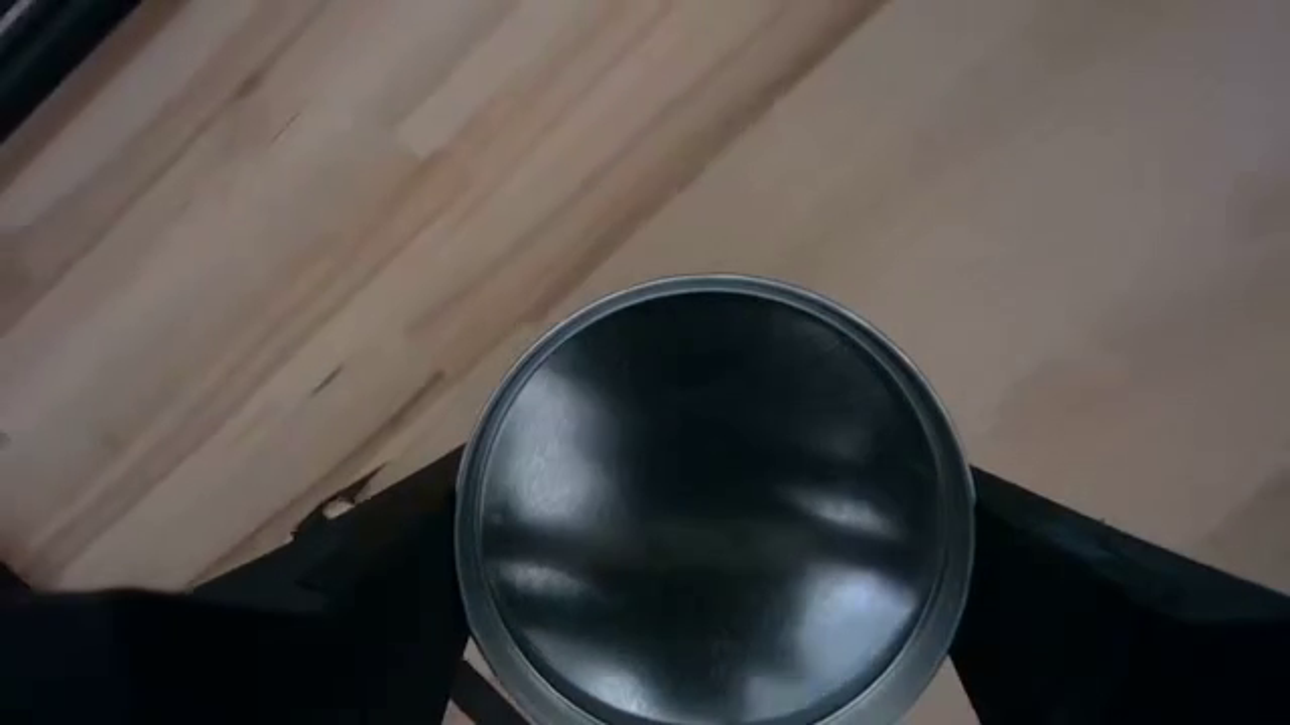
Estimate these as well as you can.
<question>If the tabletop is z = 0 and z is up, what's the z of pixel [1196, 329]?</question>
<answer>0.000 m</answer>
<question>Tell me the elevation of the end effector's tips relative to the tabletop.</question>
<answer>0.095 m</answer>
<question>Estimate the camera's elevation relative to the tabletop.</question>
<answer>0.202 m</answer>
